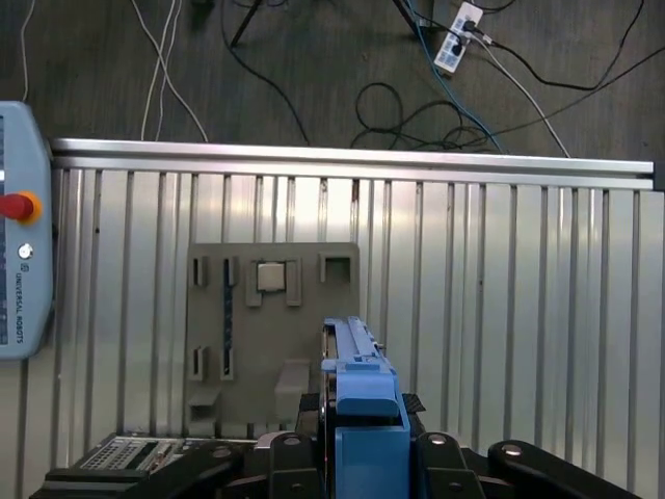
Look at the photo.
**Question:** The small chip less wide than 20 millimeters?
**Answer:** no

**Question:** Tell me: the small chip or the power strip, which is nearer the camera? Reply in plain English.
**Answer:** That's the small chip.

